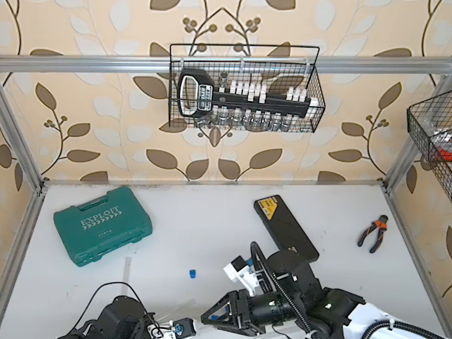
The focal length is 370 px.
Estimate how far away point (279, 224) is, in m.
1.105
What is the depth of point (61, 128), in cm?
110.5
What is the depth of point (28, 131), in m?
1.117
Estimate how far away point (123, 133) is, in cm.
111.0
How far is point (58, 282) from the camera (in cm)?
101.3
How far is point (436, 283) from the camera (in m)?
1.048
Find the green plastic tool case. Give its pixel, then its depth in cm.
(90, 229), 104.8 cm
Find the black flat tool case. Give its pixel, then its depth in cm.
(279, 222), 110.7 cm
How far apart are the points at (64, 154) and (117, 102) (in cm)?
27.5
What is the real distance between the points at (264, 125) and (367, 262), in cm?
49.3
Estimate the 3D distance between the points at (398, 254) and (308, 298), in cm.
59.2
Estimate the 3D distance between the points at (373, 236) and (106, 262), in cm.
77.7
